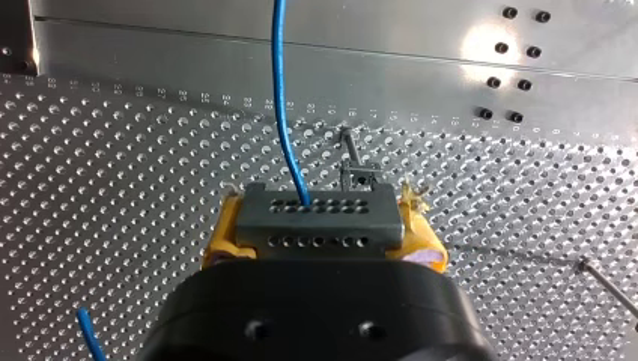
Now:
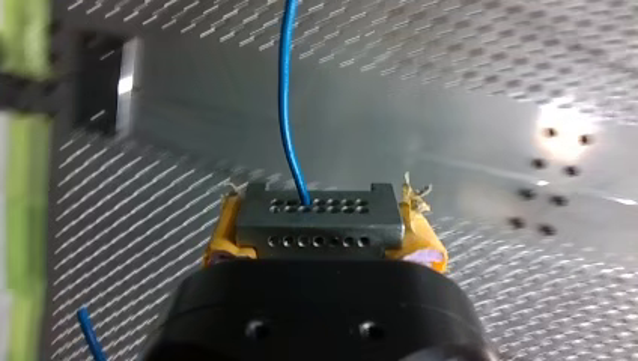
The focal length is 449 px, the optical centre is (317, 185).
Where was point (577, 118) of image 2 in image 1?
out of view
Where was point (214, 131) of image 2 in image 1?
[147, 55]
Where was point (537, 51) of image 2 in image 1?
out of view
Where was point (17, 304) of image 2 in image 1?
out of view
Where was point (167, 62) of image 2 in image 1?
out of view
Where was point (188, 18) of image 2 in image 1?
out of view
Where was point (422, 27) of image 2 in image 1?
out of view
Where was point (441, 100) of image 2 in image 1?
out of view
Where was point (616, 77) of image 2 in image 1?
out of view
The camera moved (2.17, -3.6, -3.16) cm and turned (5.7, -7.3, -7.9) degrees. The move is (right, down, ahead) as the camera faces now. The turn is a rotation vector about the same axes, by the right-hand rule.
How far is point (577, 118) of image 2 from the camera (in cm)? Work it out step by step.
In image 1: out of view, so can't triangulate
Depth ≈ 41.0 cm
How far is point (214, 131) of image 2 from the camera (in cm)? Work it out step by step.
In image 1: (147, 55)
Lens distortion: small
Without the rotation = (147, 55) rotated by (-5.7, 7.3, 7.9) degrees = (228, 89)
Parallax in y = 89 - 131 = -42 px
Pixels from centre = 89 - 185 = -96 px
Depth = (focal length · move down - pixels from centre · move ahead) / parallax = (449 · (-3.6) - (-96) · (-3.16)) / (-42) = (-1616.4 - 303.36) / (-42) = -1919.76 / (-42) = 45.7 cm
